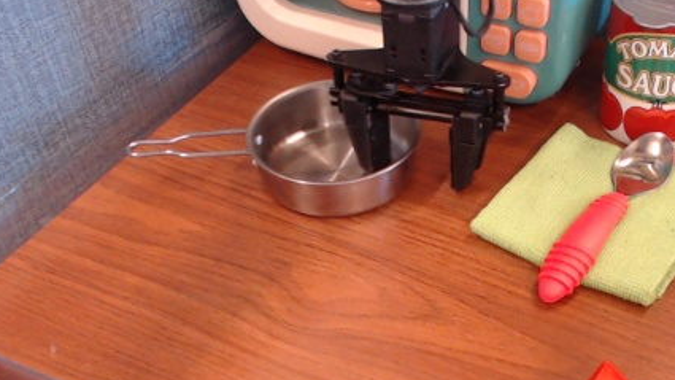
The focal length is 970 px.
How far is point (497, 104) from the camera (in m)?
0.510
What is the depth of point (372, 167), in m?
0.554
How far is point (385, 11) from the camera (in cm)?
48.7
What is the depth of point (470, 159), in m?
0.524
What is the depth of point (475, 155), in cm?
52.3
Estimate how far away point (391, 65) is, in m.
0.506
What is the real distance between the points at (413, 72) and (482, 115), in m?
0.042
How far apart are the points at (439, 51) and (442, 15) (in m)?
0.018
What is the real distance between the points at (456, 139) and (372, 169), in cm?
6.2
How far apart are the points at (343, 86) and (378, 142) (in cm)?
3.9
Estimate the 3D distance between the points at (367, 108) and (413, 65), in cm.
4.1
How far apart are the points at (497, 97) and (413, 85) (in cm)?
4.5
